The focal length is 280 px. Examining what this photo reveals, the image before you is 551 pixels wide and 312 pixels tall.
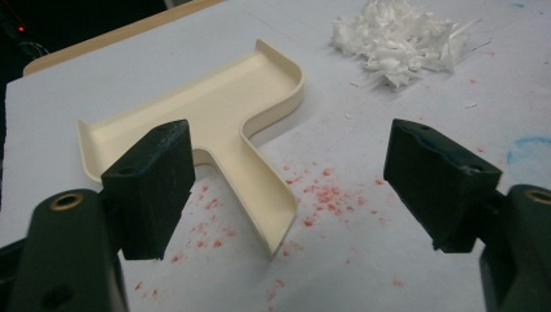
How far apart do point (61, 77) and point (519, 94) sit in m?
0.43

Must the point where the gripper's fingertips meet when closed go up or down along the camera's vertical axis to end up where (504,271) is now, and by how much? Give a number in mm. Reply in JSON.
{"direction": "down", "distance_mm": 31}

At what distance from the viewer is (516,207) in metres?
0.07

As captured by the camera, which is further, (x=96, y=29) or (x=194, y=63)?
(x=96, y=29)

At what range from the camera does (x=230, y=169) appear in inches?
7.61

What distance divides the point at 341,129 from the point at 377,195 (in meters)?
0.06

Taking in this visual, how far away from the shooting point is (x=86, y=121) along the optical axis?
0.25 meters

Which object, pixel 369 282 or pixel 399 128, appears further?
pixel 369 282

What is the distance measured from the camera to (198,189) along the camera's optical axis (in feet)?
0.61

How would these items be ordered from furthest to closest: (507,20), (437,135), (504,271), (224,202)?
(507,20), (224,202), (437,135), (504,271)

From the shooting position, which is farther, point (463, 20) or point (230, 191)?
point (463, 20)

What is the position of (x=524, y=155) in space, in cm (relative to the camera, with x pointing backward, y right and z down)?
(-17.1, 15.2, -0.1)

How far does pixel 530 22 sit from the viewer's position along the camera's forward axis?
25.7cm

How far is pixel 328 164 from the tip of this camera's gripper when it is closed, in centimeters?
8.4

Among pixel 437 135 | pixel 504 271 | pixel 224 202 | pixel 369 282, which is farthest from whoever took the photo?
pixel 224 202

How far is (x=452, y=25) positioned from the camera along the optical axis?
0.25 meters

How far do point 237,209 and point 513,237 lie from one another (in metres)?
0.14

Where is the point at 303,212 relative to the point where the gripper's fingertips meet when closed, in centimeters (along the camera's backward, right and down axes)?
(-5.8, 1.2, 3.8)

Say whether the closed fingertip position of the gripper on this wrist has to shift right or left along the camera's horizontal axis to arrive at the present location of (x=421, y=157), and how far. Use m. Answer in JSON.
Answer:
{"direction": "right", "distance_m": 0.042}

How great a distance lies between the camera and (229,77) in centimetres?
26.4

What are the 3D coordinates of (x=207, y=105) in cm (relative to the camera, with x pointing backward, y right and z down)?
(-24.2, -5.9, -4.3)

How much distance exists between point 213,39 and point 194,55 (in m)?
0.03

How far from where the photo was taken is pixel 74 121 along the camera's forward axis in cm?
25.3

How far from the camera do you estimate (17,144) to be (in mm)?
243

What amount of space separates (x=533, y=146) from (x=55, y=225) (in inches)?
9.36

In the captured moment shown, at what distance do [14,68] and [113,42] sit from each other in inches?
42.39

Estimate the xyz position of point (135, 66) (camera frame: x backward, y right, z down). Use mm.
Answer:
(-300, -150, -96)
